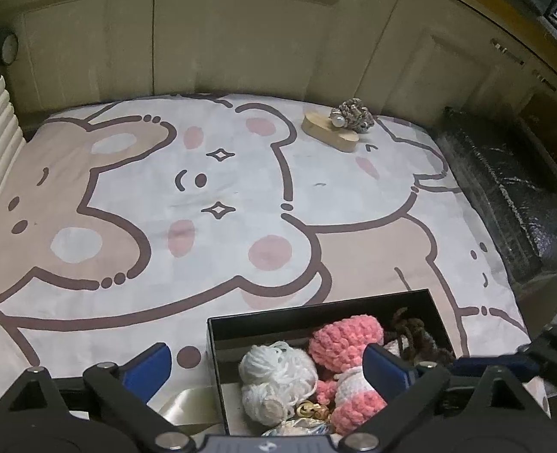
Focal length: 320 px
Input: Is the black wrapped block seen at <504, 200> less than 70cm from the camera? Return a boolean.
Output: true
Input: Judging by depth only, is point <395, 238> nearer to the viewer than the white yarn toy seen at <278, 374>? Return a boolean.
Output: false
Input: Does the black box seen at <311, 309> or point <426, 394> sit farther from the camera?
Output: the black box seen at <311, 309>
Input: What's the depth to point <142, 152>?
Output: 36.9cm
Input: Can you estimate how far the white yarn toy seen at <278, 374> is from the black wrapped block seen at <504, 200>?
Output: 43.2cm
